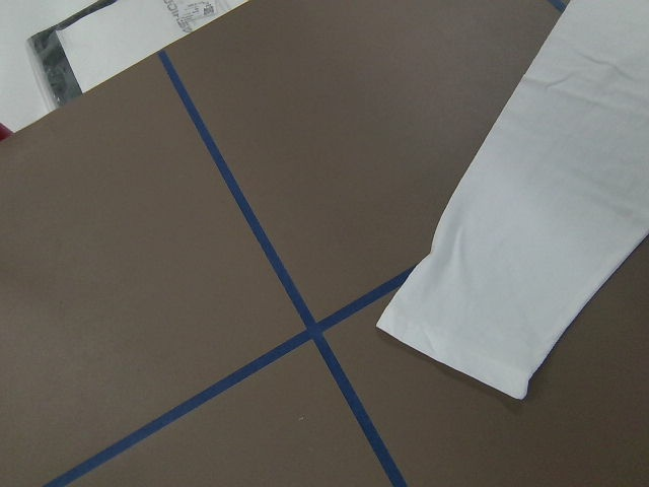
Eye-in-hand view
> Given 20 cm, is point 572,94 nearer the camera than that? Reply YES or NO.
NO
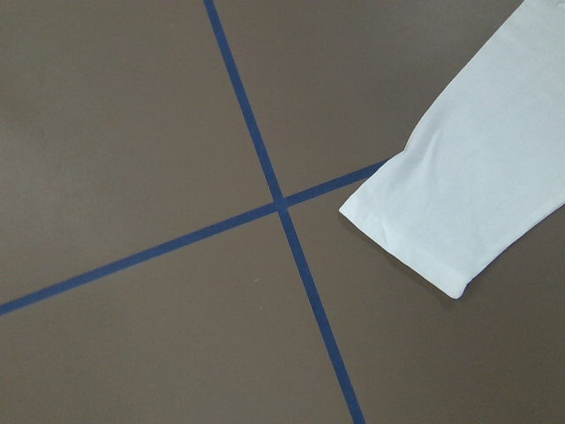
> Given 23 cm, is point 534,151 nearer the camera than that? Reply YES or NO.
NO
